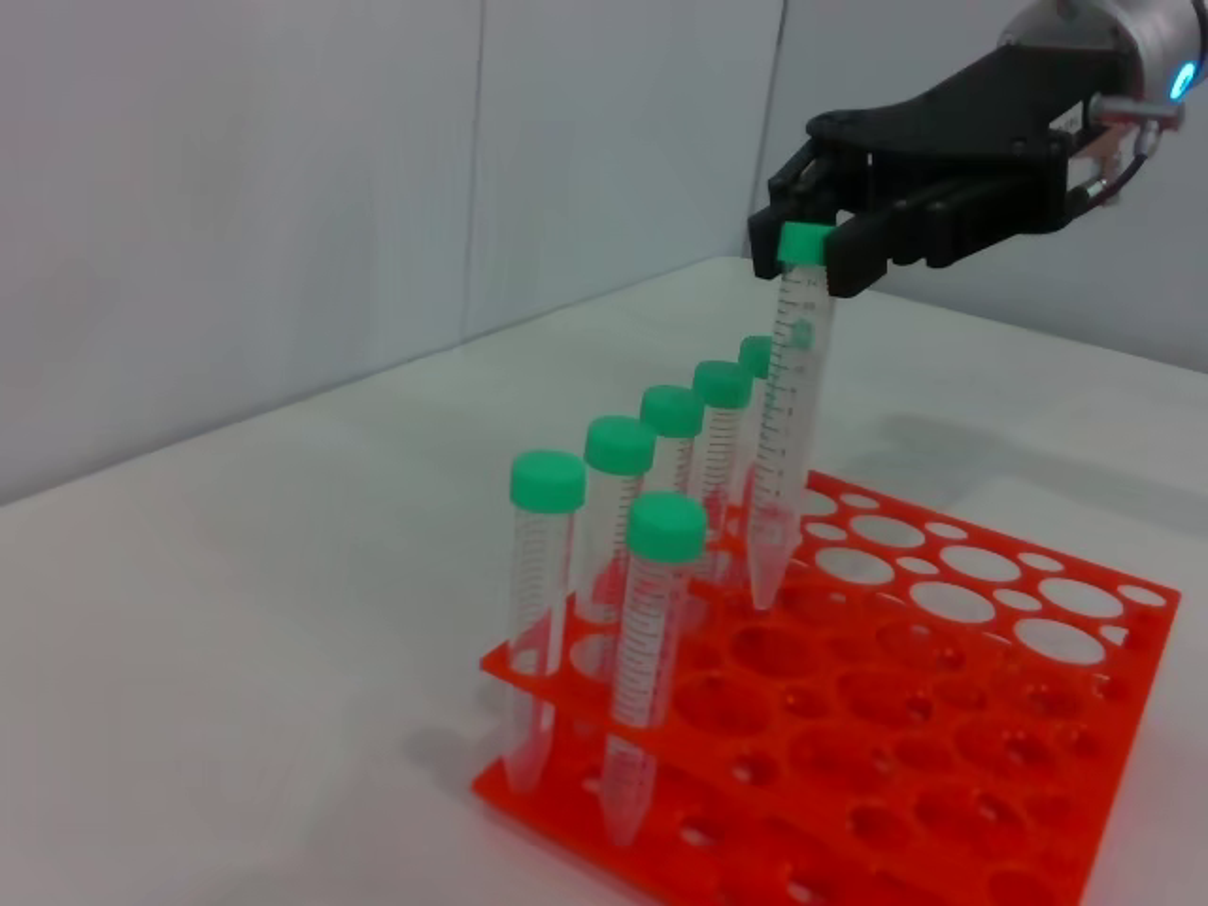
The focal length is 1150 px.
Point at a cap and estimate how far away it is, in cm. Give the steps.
Position in the image: (548, 476)
Endpoints: (512, 479), (586, 486)
Apparent size = √((586 - 512)² + (486 - 479)²) = 74 px
True size ≈ 2.0 cm
Depth = focal length · true size / apparent size = 1150 · 2.0 / 74 = 31.1 cm
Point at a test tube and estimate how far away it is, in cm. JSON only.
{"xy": [669, 520], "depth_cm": 29.7}
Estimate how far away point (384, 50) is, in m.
0.607
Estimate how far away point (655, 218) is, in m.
0.904
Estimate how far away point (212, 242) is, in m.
0.555
